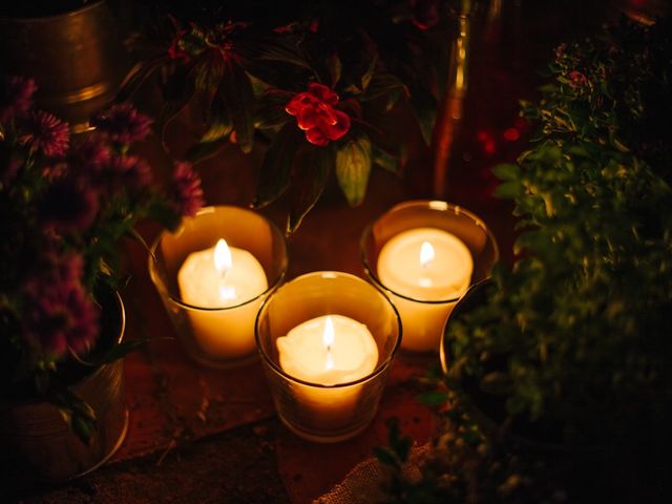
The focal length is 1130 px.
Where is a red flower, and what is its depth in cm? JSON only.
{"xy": [318, 114], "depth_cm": 55.8}
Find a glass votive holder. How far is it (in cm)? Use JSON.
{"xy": [328, 353], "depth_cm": 59.3}
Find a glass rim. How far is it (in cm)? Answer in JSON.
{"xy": [335, 385], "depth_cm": 54.6}
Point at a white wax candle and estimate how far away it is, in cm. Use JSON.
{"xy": [424, 281], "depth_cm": 64.4}
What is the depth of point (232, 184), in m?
0.710
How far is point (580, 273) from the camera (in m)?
0.483
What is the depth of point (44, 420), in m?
0.527
